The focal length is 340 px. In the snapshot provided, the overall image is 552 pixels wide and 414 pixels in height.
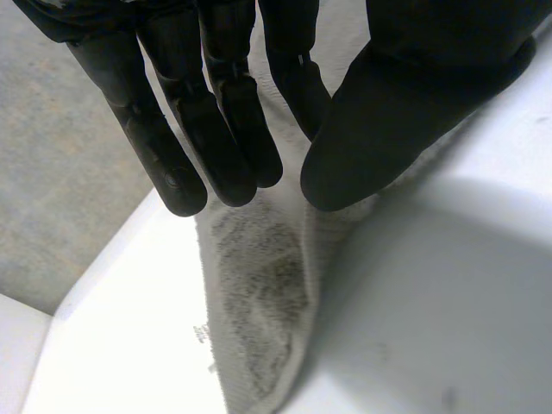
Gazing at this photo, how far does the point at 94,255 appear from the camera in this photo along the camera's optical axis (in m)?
0.597

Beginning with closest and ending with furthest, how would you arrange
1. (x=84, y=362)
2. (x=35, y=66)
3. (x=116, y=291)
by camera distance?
1. (x=84, y=362)
2. (x=116, y=291)
3. (x=35, y=66)

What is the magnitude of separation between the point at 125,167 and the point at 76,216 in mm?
117

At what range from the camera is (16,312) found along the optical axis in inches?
20.56

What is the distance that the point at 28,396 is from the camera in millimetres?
391

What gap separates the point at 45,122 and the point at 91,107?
0.235ft

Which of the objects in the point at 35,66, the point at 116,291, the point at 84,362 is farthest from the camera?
the point at 35,66

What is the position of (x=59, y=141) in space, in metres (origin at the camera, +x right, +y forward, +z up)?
(-0.350, 0.540, 0.111)

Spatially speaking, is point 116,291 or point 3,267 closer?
point 116,291

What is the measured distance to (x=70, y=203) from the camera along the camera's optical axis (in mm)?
566

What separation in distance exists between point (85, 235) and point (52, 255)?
0.062m

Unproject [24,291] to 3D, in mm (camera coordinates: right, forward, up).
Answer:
(-424, 564, -137)

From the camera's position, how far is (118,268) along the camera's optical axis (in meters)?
0.448

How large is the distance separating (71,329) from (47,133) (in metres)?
0.308

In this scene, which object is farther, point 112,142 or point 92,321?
point 112,142

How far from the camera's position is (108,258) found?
0.535m

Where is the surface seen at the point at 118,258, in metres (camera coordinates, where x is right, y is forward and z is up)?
(-0.227, 0.484, -0.070)

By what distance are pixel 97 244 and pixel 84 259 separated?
3.3 centimetres

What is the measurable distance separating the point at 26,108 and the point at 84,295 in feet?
0.983

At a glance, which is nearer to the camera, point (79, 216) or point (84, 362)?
point (84, 362)

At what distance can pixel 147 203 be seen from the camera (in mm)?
567

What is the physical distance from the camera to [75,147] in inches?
21.72

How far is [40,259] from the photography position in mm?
565
